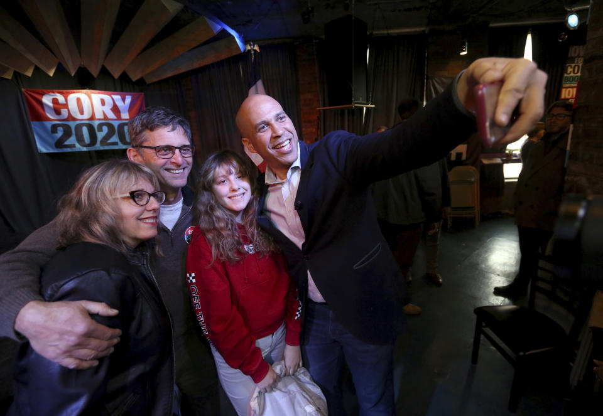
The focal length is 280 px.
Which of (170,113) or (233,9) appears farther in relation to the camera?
(233,9)

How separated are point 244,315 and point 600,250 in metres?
1.08

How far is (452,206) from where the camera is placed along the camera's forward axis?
4625mm

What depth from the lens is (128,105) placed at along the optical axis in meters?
4.64

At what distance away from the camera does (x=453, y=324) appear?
229 cm

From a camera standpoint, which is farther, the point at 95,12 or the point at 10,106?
the point at 10,106

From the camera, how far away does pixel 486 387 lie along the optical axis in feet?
5.68

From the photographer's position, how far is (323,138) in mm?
1062

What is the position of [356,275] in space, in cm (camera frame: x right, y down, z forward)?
(21, 25, 104)

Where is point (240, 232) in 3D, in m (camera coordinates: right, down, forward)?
(-0.26, 0.11, 1.19)

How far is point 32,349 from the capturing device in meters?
0.65

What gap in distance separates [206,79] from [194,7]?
7.30 feet

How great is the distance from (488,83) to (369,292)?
80 cm

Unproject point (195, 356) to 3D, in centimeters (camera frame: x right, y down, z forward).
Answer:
(-49, 69, 128)

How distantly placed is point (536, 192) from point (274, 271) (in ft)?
7.85

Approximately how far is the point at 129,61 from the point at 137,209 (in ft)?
13.8

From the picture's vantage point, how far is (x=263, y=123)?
1.17m

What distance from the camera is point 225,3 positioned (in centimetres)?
365

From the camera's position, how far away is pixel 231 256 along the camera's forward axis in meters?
1.10

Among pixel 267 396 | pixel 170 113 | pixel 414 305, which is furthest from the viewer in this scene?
pixel 414 305

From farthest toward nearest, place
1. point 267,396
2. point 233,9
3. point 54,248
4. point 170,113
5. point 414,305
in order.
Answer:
point 233,9 → point 414,305 → point 170,113 → point 267,396 → point 54,248

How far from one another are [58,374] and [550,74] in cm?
701

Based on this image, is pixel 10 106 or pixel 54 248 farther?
pixel 10 106
